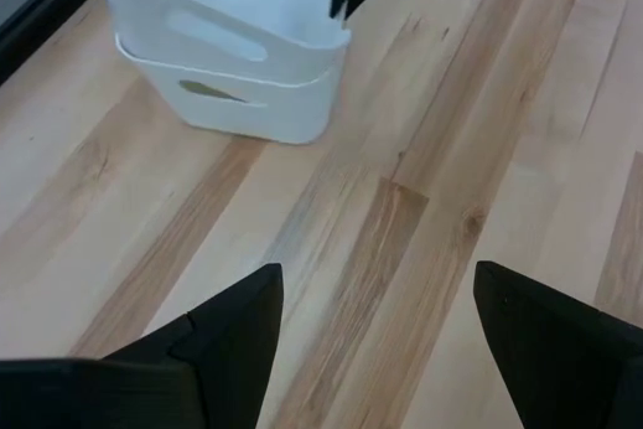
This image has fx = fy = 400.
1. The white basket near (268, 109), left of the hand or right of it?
Left.
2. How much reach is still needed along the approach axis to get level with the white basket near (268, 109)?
Roughly 0.174m.
